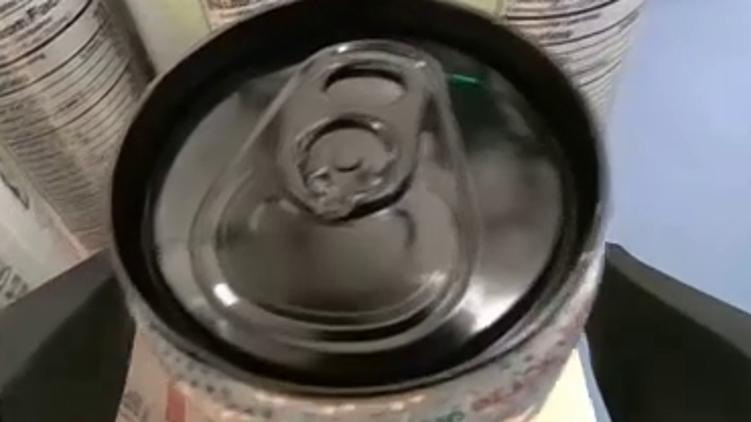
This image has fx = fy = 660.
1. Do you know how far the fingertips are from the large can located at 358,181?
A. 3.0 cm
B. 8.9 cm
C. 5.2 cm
A
